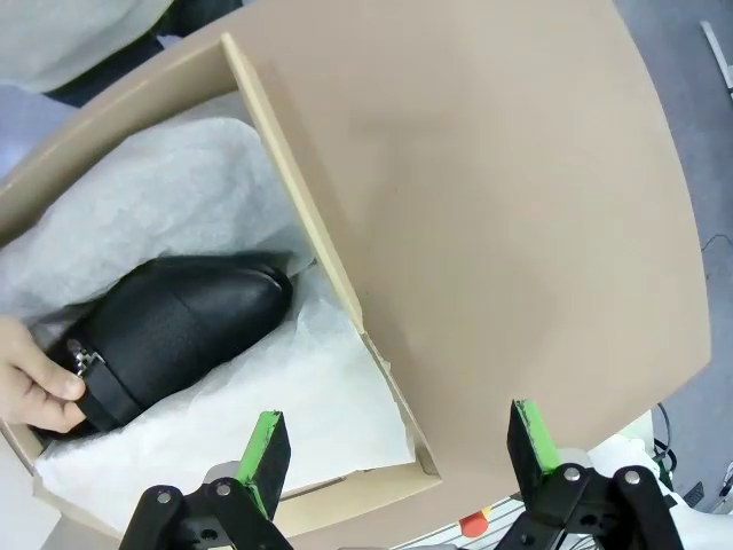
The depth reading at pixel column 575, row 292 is 392 mm.
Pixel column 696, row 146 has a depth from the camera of 1275 mm.
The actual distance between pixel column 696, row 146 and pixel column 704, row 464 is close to 1773 mm.
